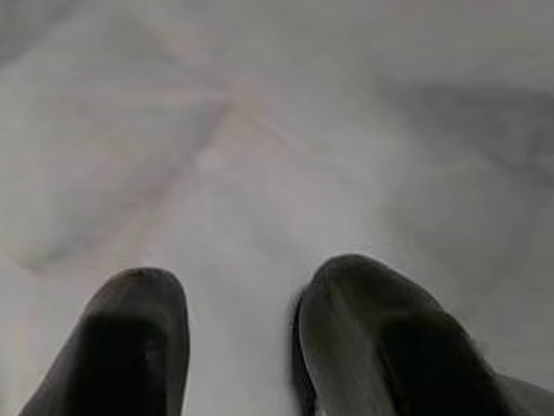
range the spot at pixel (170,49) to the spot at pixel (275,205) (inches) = 6.9
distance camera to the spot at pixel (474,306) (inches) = 25.7
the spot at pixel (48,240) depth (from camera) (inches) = 25.5
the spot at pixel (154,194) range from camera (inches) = 25.8
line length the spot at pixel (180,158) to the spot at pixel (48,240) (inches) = 5.8
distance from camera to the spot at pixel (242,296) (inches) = 25.6
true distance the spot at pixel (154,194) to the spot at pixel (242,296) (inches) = 4.9
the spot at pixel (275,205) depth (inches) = 25.8
